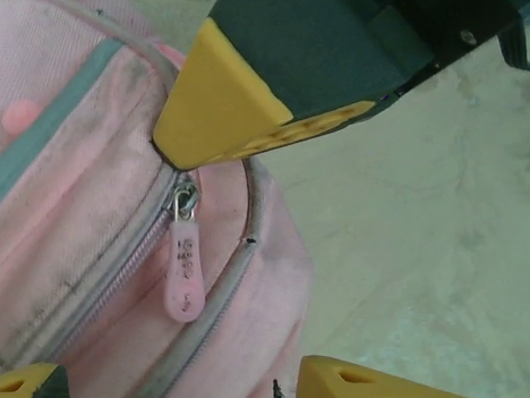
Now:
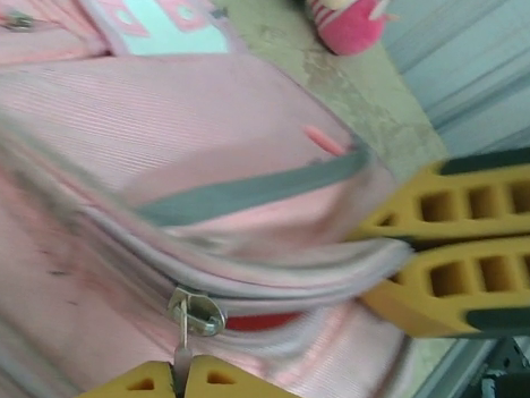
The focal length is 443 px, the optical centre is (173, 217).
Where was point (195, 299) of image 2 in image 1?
moved
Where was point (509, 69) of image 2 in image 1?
out of view
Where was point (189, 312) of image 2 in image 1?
moved
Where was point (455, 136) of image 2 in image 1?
out of view
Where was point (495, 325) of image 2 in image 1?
moved
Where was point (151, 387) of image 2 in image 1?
on the gripper
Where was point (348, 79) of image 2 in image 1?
hidden
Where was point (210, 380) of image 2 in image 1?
on the gripper
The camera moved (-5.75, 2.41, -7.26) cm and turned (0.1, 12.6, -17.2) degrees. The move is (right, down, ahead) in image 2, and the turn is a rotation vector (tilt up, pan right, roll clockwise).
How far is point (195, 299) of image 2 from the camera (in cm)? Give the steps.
In image 1: it moved, so can't triangulate
Estimated depth ~ 10.5 cm
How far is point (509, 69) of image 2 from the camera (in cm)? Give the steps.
In image 1: out of view, so can't triangulate
Estimated depth ~ 61.6 cm
